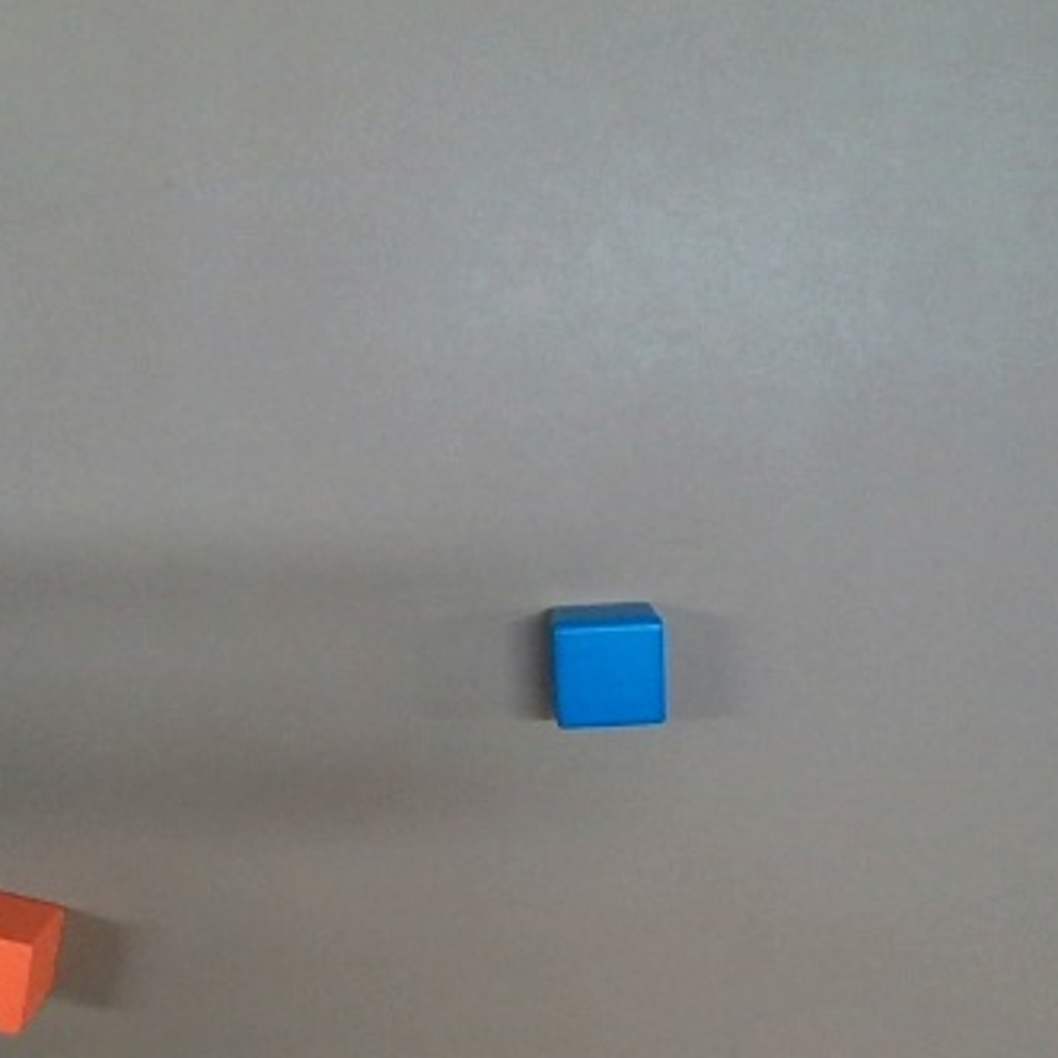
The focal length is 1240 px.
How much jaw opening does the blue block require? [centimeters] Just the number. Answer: 5.0
